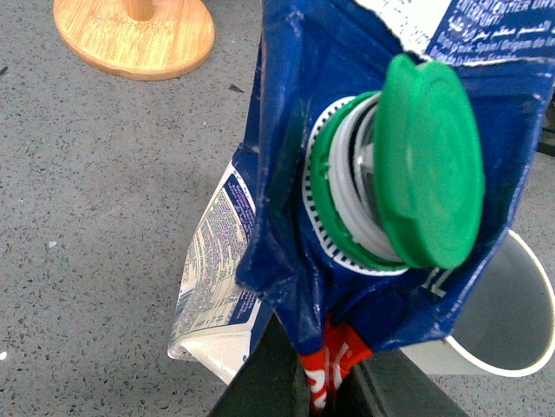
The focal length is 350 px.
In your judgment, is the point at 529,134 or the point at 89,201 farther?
the point at 89,201

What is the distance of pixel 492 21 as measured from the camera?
7.0 cm

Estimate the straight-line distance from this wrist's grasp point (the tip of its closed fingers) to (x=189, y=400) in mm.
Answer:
143

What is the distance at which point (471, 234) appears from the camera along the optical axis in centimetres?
6.0

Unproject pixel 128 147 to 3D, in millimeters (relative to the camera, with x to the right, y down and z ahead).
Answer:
(-110, -49, 256)

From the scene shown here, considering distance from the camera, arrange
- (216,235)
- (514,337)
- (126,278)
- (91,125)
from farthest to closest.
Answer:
1. (91,125)
2. (126,278)
3. (514,337)
4. (216,235)

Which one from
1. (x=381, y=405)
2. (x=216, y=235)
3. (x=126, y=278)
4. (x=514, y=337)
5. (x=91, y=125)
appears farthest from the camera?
(x=91, y=125)

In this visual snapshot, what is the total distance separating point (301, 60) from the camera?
0.201ft

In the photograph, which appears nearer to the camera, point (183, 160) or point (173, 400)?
point (173, 400)

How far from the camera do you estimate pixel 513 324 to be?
0.613 ft

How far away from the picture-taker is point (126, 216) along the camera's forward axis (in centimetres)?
23.3

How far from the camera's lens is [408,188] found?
0.168ft

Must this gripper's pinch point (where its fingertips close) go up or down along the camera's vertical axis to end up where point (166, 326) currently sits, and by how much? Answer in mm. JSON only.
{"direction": "down", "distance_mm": 50}

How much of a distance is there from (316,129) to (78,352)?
194mm

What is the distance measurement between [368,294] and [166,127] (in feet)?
0.81

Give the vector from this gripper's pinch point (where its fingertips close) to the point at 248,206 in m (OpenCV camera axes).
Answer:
(-0.022, -0.021, 0.035)

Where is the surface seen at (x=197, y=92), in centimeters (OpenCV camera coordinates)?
(-6.9, -10.5, 29.9)

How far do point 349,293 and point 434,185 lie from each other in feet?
0.09

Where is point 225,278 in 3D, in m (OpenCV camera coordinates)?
(-0.020, 0.026, 0.139)

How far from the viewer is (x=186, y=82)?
301 millimetres

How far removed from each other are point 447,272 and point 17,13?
1.211 ft

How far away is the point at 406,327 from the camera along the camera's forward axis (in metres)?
0.06

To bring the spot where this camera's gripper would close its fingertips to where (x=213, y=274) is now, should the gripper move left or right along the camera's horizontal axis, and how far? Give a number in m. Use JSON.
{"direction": "left", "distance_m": 0.038}

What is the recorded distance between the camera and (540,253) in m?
0.34

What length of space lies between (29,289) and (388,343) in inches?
8.32

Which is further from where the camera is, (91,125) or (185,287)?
(91,125)

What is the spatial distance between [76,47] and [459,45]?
295 mm
